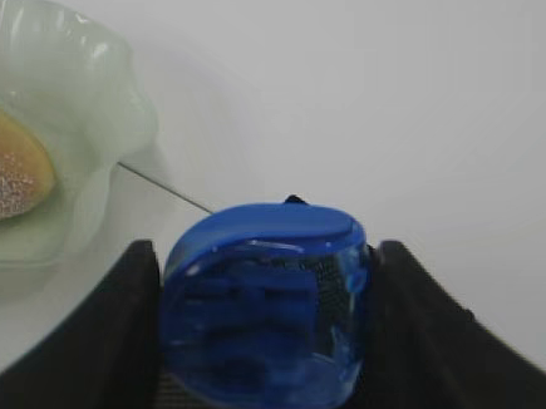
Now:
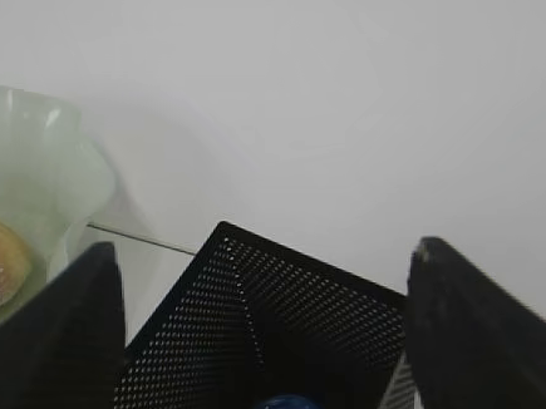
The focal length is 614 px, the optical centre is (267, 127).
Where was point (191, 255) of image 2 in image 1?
[206, 211]
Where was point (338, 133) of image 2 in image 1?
[364, 134]
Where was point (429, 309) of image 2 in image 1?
on the gripper
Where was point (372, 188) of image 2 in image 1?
[387, 194]
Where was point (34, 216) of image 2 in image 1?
[58, 137]
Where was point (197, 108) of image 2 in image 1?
[232, 74]
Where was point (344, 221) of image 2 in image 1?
[357, 218]
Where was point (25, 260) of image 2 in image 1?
[52, 177]
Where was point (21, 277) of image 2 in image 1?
[45, 192]
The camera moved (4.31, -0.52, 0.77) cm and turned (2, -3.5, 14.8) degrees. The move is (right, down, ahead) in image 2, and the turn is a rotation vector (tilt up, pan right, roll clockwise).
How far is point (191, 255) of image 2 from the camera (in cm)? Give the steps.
Same point in image 1: (206, 211)
Lens distortion: small
With the camera's turn undone = (206, 211) rotated by (-2, 3.5, -14.8) degrees = (269, 240)
Shift in x = 269 - 191 = 78 px
Pixels from centre = 269 - 267 = 2 px
Depth = (focal length · move right - pixels from centre · move ahead) / shift = (614 · 4.31 - 2 · 0.77) / 78 = (2646.34 - 1.54) / 78 = 2644.8 / 78 = 33.9 cm
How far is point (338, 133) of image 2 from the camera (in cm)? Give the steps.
Same point in image 1: (364, 134)
Lens distortion: small
With the camera's turn undone = (364, 134) rotated by (-2, 3.5, -14.8) degrees = (404, 125)
Shift in x = 404 - 338 = 66 px
Pixels from centre = 404 - 267 = 137 px
Depth = (focal length · move right - pixels from centre · move ahead) / shift = (614 · 4.31 - 137 · 0.77) / 66 = (2646.34 - 105.49) / 66 = 2540.85 / 66 = 38.5 cm
